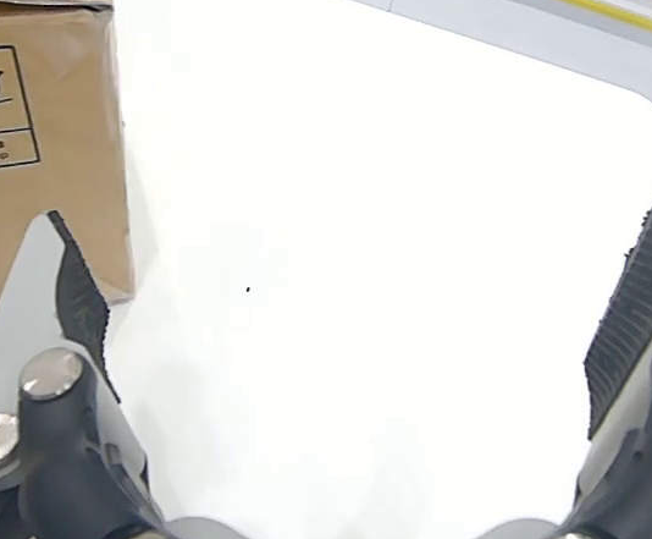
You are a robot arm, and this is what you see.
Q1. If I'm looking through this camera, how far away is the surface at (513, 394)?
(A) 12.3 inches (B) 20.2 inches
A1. A

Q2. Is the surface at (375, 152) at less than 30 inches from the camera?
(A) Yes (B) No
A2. A

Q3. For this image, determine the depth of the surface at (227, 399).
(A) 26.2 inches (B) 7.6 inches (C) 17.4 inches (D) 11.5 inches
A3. D

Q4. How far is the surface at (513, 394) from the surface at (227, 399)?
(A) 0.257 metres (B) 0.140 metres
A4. B

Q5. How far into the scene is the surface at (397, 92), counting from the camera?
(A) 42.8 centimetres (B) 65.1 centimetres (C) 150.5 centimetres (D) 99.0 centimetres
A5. A

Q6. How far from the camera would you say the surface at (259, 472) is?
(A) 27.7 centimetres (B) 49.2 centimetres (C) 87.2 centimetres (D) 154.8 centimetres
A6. A

